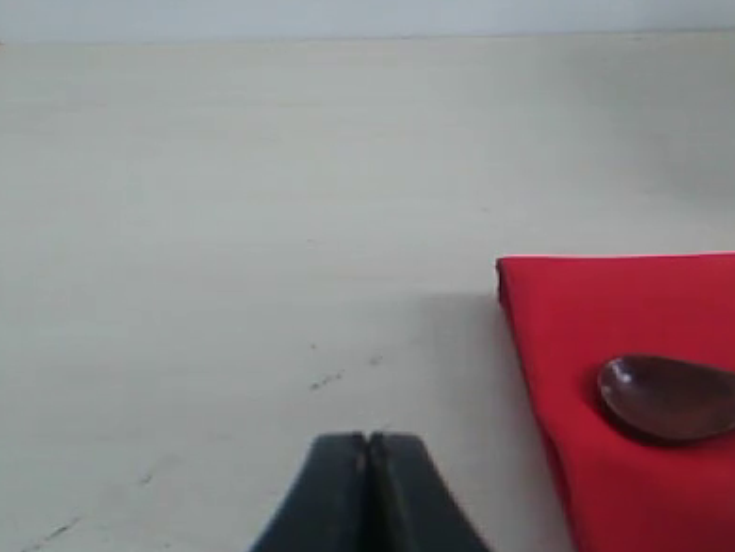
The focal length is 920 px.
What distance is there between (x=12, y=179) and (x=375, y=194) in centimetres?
20.7

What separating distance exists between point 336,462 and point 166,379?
0.299m

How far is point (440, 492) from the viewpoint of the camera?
98 millimetres

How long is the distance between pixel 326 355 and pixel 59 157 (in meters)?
0.242

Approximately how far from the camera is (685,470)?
334 mm

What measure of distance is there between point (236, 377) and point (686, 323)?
0.194 meters

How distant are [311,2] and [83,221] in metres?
0.272

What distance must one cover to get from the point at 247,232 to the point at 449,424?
0.553ft

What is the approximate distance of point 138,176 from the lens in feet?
1.737

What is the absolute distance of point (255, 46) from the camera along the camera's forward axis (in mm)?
682

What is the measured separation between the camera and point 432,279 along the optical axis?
44.5cm

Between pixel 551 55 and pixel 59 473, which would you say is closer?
pixel 59 473

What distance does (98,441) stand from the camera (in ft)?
1.210

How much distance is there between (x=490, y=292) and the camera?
0.437 metres

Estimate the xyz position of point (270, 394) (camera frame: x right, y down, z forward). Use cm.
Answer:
(-4.0, 4.9, 38.7)

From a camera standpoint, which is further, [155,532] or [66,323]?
[66,323]

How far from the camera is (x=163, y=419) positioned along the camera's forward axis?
377 mm

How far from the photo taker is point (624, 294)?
1.356ft

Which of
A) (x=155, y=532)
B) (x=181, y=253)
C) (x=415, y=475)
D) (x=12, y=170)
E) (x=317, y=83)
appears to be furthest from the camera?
(x=317, y=83)

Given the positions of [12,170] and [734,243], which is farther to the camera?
[12,170]

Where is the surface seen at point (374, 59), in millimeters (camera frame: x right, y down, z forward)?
(5, -155, 661)

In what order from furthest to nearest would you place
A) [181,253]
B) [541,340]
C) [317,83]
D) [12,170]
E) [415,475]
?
[317,83] → [12,170] → [181,253] → [541,340] → [415,475]

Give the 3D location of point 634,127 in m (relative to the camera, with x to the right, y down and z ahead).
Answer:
(0.165, -0.092, 0.573)
